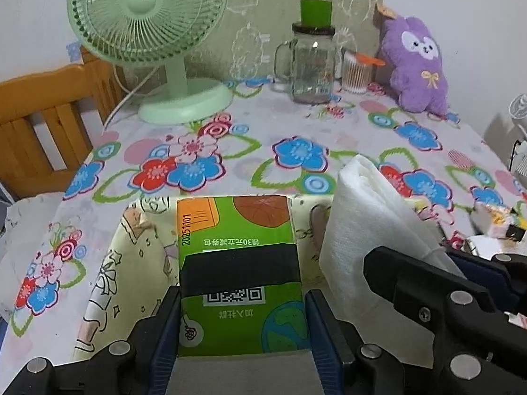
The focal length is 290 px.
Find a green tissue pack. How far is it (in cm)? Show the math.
Pixel: (243, 305)
Edge pixels: (179, 277), (299, 273)
Span in pixels = sqrt((299 - 179)^2 + (277 - 273)^2) = 120 px
Real span: about 4.8 cm
Distance = focal length * real span / span in pixels = 290 * 4.8 / 120 = 11.6 cm
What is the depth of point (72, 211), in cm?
32.2
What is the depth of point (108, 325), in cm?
13.3
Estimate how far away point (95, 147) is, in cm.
42.4
